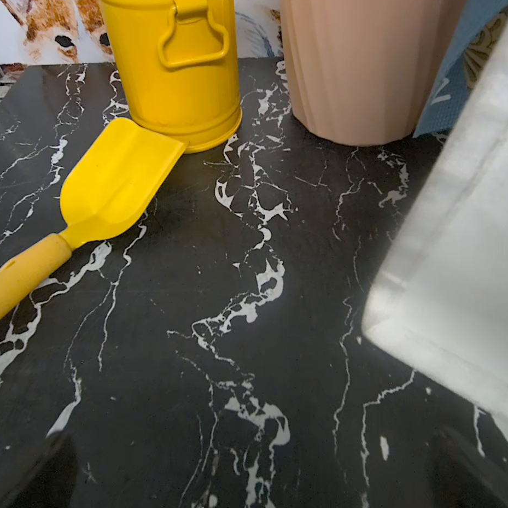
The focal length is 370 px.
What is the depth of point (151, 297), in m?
0.20
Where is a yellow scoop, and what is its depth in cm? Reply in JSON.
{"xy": [117, 176], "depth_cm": 23.8}
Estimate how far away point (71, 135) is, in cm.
30.0
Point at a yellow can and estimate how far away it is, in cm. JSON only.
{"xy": [168, 10], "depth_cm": 20.8}
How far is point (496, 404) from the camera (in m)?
0.16
